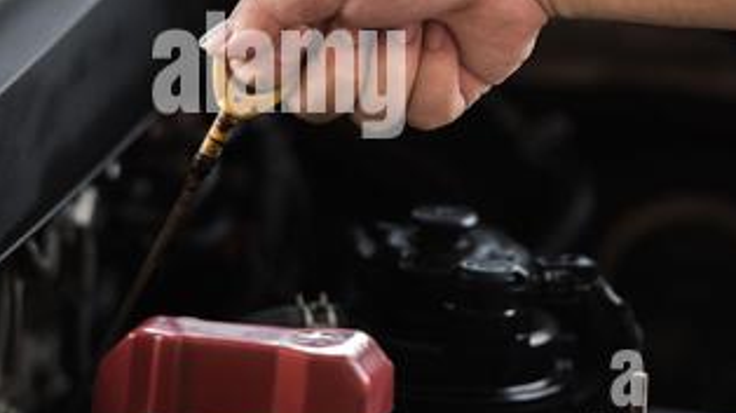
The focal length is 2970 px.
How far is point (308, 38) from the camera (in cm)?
111.4
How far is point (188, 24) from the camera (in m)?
1.399
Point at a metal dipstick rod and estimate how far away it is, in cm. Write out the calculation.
Position in the image: (193, 179)
Opposite edges: (108, 343), (240, 92)
Size in the image = sqrt((240 - 108)^2 + (343 - 92)^2) = 284 px
Actual size ≈ 10.5 cm
Depth = focal length * actual size / size in the image = 2970 * 10.5 / 284 = 109.8 cm
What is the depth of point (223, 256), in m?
1.430
